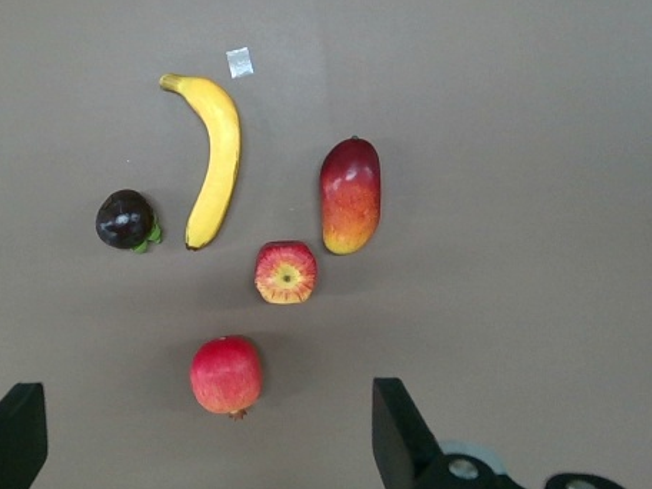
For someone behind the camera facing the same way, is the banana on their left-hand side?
yes
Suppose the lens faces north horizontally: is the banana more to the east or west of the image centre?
west
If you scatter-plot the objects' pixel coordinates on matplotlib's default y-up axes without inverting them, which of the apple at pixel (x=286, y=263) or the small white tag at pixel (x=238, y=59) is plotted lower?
the small white tag
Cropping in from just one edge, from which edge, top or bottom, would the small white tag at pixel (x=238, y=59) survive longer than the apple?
bottom
